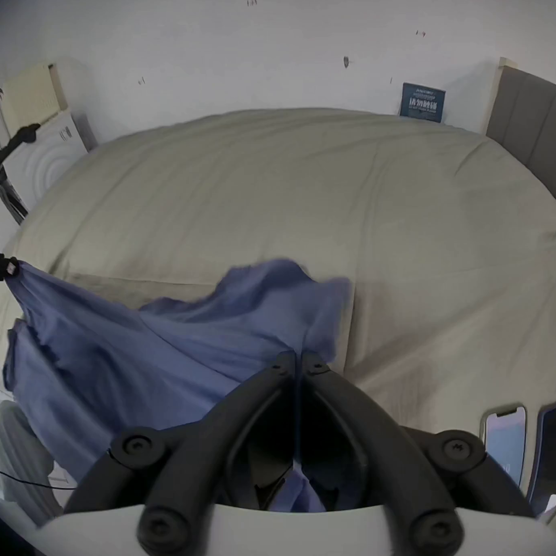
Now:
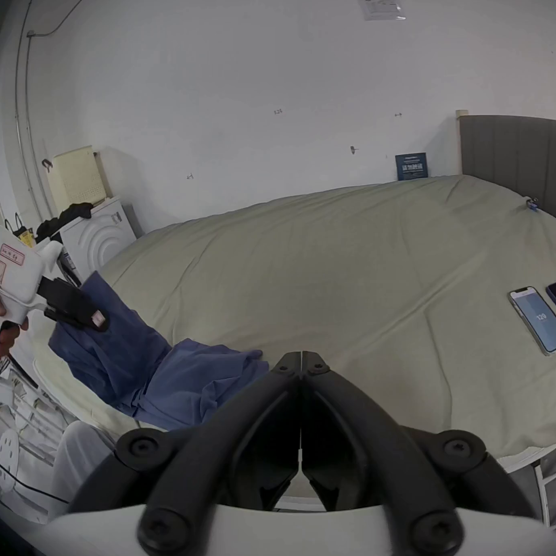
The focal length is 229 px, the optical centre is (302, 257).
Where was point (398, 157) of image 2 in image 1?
[407, 86]
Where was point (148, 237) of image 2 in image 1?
[92, 154]
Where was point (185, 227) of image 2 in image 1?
[126, 142]
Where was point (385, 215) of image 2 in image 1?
[354, 167]
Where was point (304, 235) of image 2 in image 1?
[222, 180]
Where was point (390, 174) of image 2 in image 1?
[391, 105]
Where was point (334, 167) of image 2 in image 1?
[317, 80]
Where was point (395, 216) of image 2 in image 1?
[369, 173]
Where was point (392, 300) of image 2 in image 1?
hidden
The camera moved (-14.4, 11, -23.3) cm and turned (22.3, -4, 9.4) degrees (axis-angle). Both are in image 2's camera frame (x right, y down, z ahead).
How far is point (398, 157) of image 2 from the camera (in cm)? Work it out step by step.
Same point in image 1: (407, 86)
Lens distortion: too large to triangulate
Depth by eye ≈ 108.1 cm
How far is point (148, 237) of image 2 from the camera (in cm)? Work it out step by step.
Same point in image 1: (92, 154)
Lens distortion: too large to triangulate
Depth by eye ≈ 121.1 cm
